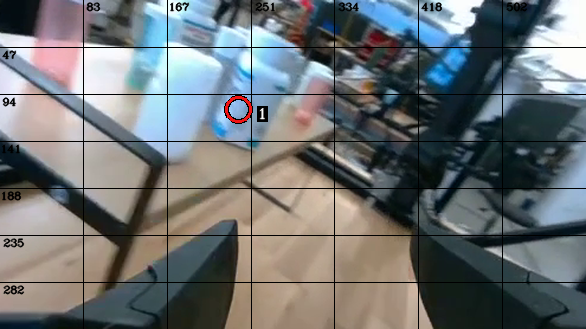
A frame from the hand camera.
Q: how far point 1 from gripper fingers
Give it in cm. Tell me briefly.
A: roughly 18.8 centimeters
